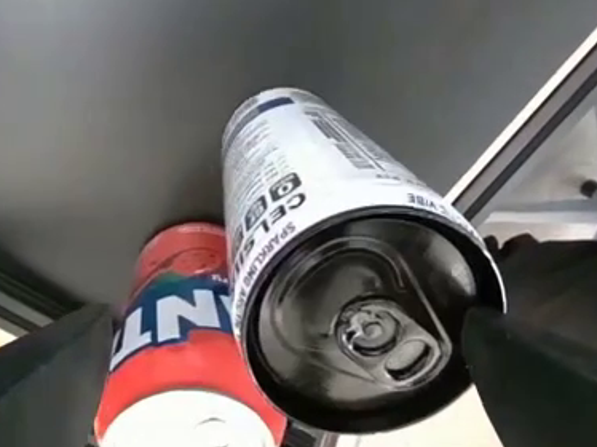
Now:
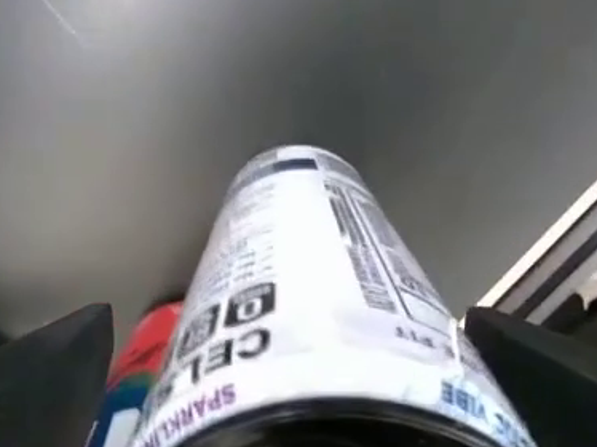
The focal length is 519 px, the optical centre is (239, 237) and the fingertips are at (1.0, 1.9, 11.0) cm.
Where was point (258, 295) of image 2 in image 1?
[287, 180]
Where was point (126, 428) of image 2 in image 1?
[170, 306]
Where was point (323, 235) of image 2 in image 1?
[316, 141]
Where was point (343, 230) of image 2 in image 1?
[329, 136]
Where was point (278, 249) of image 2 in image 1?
[289, 155]
